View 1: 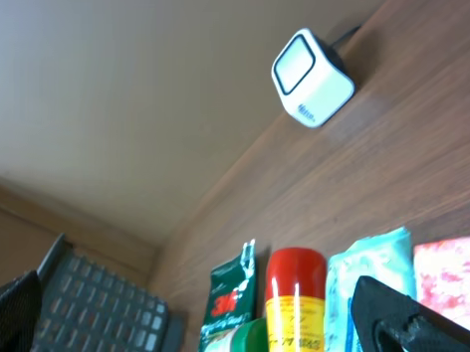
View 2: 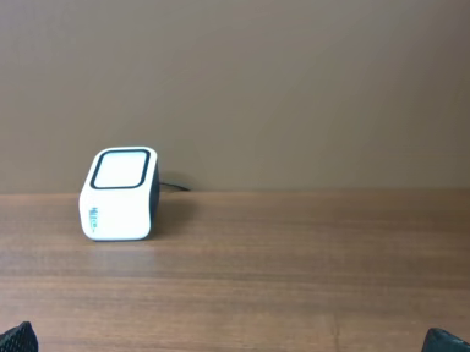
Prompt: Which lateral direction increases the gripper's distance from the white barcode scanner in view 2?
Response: right

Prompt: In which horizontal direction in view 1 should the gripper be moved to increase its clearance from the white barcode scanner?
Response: left

